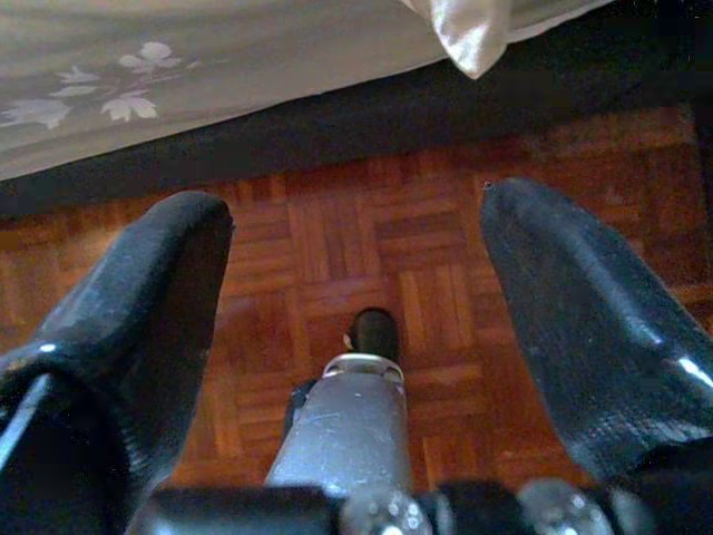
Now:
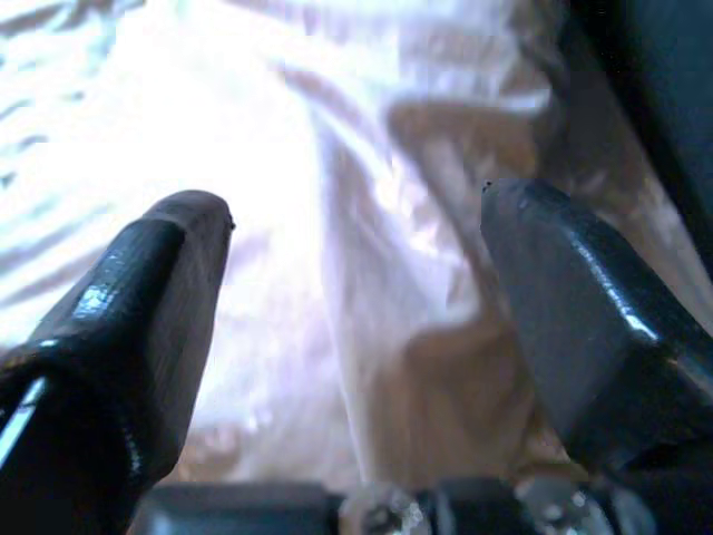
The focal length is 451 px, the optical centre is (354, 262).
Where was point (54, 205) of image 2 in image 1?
out of view
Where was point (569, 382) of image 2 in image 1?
on the gripper
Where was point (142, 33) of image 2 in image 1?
out of view
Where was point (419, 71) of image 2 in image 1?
out of view
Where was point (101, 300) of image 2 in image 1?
on the gripper
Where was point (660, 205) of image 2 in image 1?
out of view
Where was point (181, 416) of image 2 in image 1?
on the gripper
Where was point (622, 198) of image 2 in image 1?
out of view
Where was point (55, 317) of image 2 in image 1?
on the gripper
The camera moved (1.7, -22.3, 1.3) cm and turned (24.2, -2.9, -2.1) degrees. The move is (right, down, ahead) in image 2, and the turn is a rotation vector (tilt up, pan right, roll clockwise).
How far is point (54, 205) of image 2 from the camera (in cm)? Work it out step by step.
Match in image 1: out of view, so can't triangulate
Depth ≈ 27.3 cm
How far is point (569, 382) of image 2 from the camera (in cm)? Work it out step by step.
Match in image 1: it moves with the camera, so can't triangulate
Depth ≈ 7.0 cm
